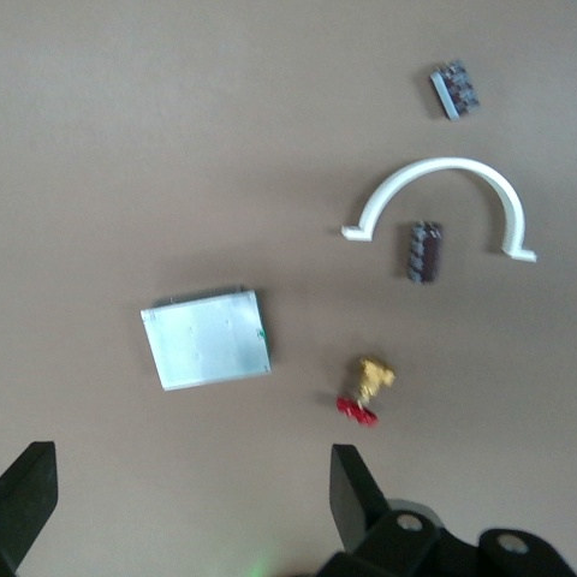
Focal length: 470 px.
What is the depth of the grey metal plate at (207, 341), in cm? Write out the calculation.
Actual size ≈ 12.8 cm
Edges: (153, 351), (263, 330)
Size in the image = √((263 - 153)² + (351 - 330)²) = 112 px
Distance from the camera = focal length · actual size / size in the image = 470 · 12.8 / 112 = 53.7 cm
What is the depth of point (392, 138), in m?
0.479
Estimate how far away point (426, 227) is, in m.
0.488
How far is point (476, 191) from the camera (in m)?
0.490
